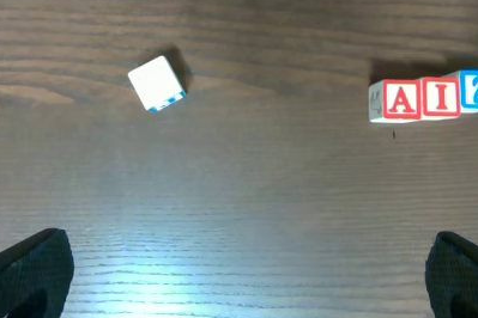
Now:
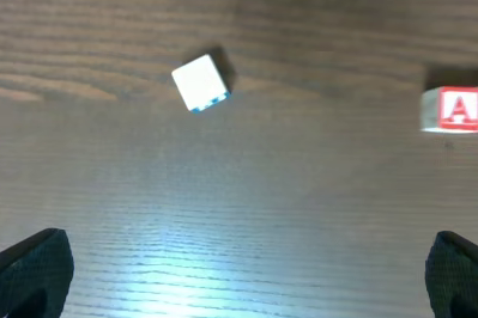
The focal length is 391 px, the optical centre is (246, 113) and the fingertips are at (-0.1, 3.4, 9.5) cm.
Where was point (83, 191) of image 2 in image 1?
[41, 196]
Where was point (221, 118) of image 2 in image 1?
[178, 117]
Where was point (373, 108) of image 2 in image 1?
[323, 102]
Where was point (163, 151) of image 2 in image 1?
[122, 152]
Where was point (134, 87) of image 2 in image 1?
[91, 90]
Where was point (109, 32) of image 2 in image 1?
[64, 36]
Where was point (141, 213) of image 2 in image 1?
[102, 214]
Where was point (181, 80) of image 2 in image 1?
[137, 81]
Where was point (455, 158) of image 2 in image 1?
[399, 146]
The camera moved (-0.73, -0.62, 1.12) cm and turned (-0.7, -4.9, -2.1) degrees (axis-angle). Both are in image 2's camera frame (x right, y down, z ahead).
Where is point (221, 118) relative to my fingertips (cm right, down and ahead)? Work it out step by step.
In image 1: (178, 117)
Lens distortion: small
Without the rotation = (178, 117) rotated by (0.7, 4.9, 2.1) degrees = (212, 110)
Shift in x = 212 - 221 = -9 px, too small to triangulate
Estimated depth ~ 30.2 cm
Right of the camera = (x - centre x) * depth / focal length = (221 - 246) * 30.2 / 391 = -1.9 cm
Down from the camera = (y - centre y) * depth / focal length = (118 - 113) * 30.2 / 391 = 0.4 cm
From the fingertips = (right, down, depth) - fingertips = (-1.9, 0.4, 30.2) - (-0.1, 3.4, 9.5) = (-1.8, -3.0, 20.7) cm
Between the fingers? no
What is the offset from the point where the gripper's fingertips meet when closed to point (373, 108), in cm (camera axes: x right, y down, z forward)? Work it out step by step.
In image 1: (323, 102)
Lens distortion: small
Without the rotation = (323, 102) rotated by (0.7, 4.9, 2.1) degrees = (359, 100)
Shift in x = 359 - 373 = -14 px
Pixels from centre = 359 - 246 = 113 px
Depth = (focal length * move right - pixels from centre * move ahead) / shift = (391 * (-0.73) - 113 * 1.12) / (-14) = (-285.43 - 126.56) / (-14) = -411.99 / (-14) = 29.4 cm
Right of the camera = (x - centre x) * depth / focal length = (373 - 246) * 29.4 / 391 = 9.5 cm
Down from the camera = (y - centre y) * depth / focal length = (108 - 113) * 29.4 / 391 = -0.4 cm
From the fingertips = (right, down, depth) - fingertips = (9.5, -0.4, 29.4) - (-0.1, 3.4, 9.5) = (9.6, -3.8, 19.9) cm
Between the fingers? no
